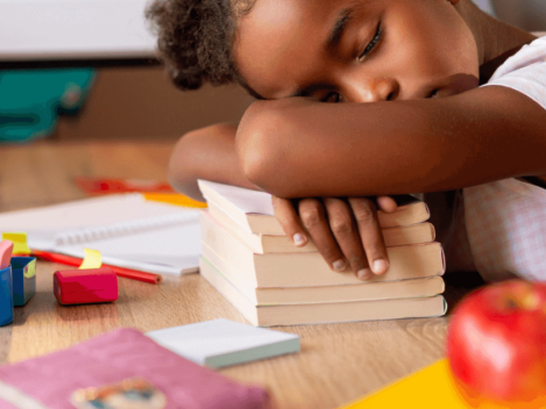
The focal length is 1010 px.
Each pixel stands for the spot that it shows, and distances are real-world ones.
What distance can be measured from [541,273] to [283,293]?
26 cm

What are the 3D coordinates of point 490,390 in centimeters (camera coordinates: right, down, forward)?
(10, 8, 45)

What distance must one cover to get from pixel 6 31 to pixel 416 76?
0.62m

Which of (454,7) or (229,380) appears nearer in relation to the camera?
(229,380)

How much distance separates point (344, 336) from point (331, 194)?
0.10 metres

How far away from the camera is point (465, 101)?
713 mm

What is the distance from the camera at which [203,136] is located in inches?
39.7

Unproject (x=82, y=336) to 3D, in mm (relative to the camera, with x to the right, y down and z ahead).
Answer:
(-127, 88, 666)

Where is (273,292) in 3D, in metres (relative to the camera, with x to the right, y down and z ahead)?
(0.00, 0.06, 0.68)

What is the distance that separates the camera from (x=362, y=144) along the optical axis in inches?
26.9

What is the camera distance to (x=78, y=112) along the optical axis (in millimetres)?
1830

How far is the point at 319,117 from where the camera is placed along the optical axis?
2.29ft

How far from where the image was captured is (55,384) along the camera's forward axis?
48 centimetres

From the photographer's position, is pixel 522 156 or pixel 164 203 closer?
pixel 522 156

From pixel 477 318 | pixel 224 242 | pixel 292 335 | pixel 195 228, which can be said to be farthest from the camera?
pixel 195 228

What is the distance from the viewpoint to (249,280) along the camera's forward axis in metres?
0.69

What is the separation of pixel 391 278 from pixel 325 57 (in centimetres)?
21

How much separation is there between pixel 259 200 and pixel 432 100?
15cm

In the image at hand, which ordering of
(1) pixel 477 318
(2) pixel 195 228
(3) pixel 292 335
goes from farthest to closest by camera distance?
(2) pixel 195 228 > (3) pixel 292 335 > (1) pixel 477 318

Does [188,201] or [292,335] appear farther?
[188,201]

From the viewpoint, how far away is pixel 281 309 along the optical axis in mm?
685

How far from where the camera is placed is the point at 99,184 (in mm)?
1281

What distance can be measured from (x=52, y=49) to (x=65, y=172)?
232 millimetres
